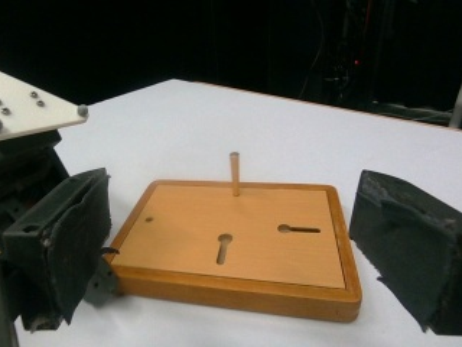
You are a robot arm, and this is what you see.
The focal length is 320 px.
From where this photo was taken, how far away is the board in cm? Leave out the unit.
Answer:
19.2
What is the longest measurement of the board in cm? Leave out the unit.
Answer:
17.0
